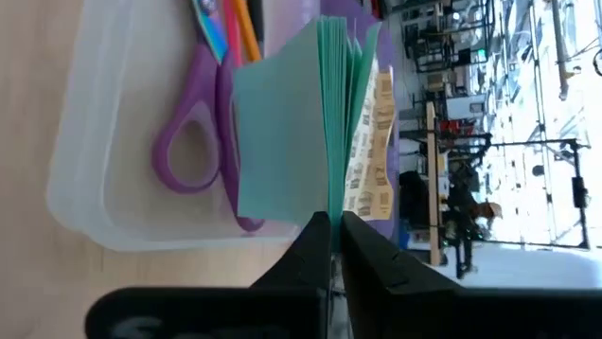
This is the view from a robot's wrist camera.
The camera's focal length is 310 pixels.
> Is it the green notepad located at 296,127 or the surface at 556,164 that's farther from the camera?
Options: the surface at 556,164 | the green notepad located at 296,127
the surface at 556,164
> Is it the surface at 97,237 or the surface at 302,253 that's farther from the camera?
Options: the surface at 97,237 | the surface at 302,253
the surface at 97,237
> Is it the surface at 86,218 or the surface at 453,27 that's farther from the camera?
Options: the surface at 453,27 | the surface at 86,218
the surface at 453,27
> Is it the surface at 575,117 or the surface at 294,128 that's farther from the camera?
Options: the surface at 294,128 | the surface at 575,117
the surface at 575,117
> Distance between the surface at 556,164 and the green notepad located at 296,127 please
Options: 1794 mm | 894 mm | 3600 mm
3600 mm
